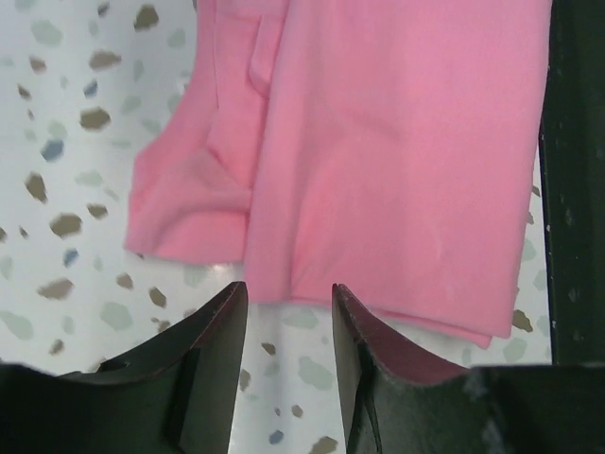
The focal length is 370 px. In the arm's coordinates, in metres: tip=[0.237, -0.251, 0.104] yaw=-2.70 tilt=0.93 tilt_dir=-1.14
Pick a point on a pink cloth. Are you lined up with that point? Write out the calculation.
Pink cloth: at (398, 132)
Where the gripper would land if lowered straight down: (290, 282)
Error right in the image ≈ 0.065 m
Error up in the image ≈ 0.090 m
Image right, in the arm's axes = (cos(yaw), sin(yaw)) = (cos(-2.70), sin(-2.70)) = (-0.904, -0.427)
Image up, in the arm's axes = (-sin(yaw), cos(yaw)) = (0.427, -0.904)
Move = error right * image right + error up * image up = 0.065 * (-0.904, -0.427) + 0.090 * (0.427, -0.904) = (-0.020, -0.109) m
Target = tip + move = (0.237, -0.251) + (-0.020, -0.109) = (0.217, -0.360) m
Distance to move = sqrt((-0.020)^2 + (-0.109)^2) = 0.111 m
Lined up (within 0.02 m)? 0.111 >= 0.02, so no
